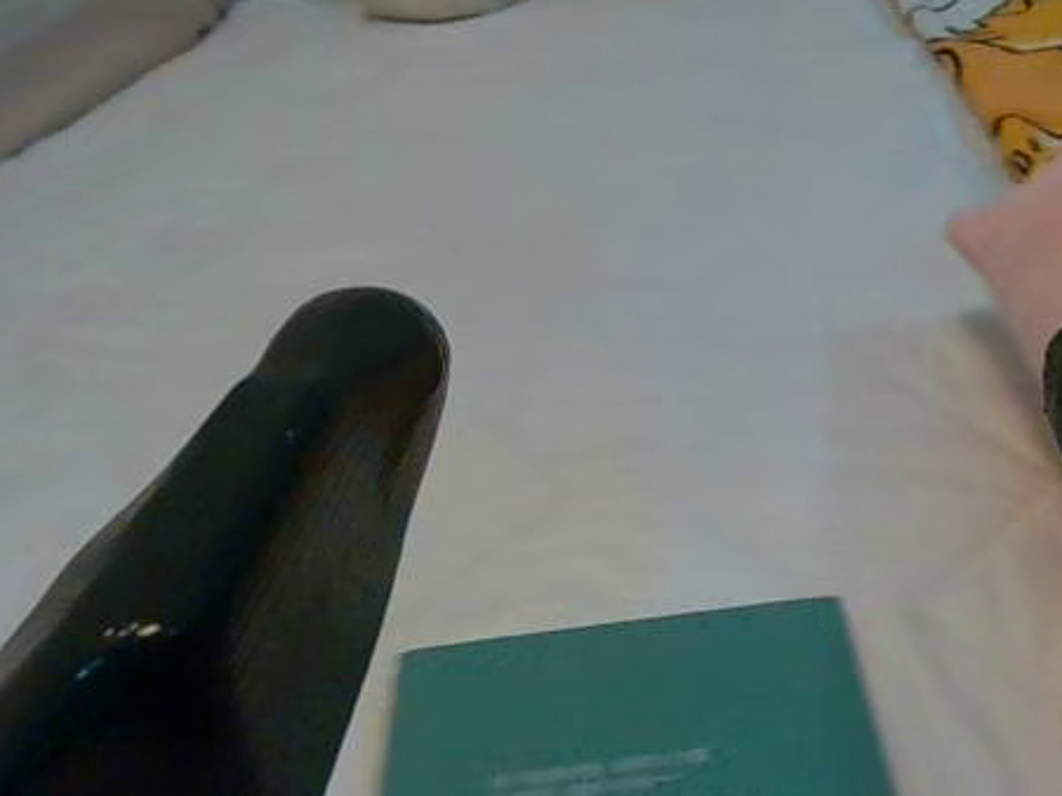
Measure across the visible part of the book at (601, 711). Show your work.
True size ≈ 15.1 cm
Edge pixels: (394, 711), (870, 711)
Size in pixels = 870 - 394 = 476 px
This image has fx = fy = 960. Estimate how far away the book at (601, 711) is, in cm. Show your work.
Depth = focal length * true size / size in pixels = 960 * 15.1 / 476 = 30.5 cm
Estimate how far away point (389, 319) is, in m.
0.095
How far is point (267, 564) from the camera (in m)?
0.063
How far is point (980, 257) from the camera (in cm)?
36.6
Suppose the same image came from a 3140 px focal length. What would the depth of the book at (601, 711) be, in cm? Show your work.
Depth = focal length * true size / size in pixels = 3140 * 15.1 / 476 = 99.6 cm
